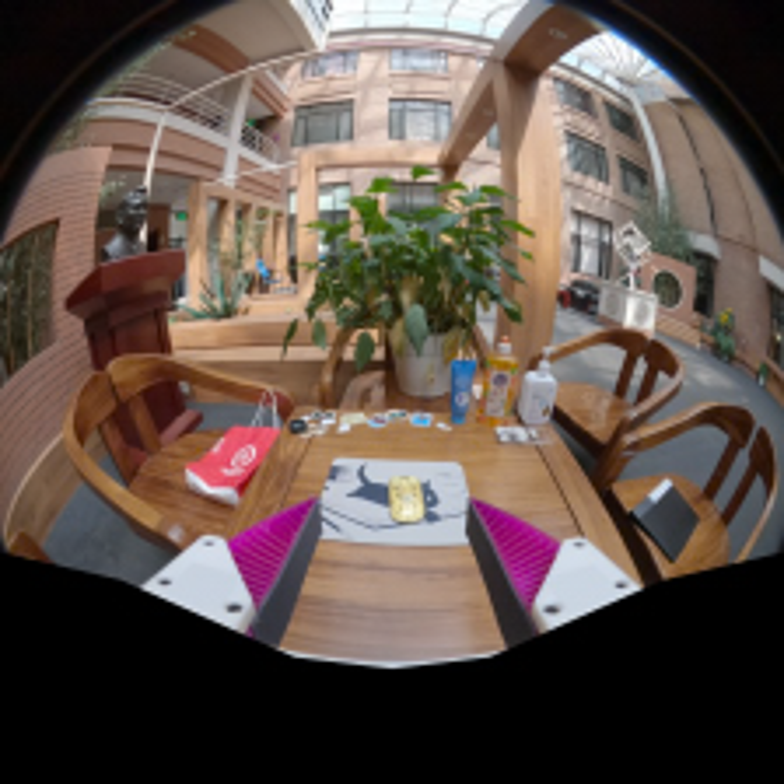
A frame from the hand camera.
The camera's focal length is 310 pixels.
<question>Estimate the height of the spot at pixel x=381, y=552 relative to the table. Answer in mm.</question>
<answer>~0 mm</answer>
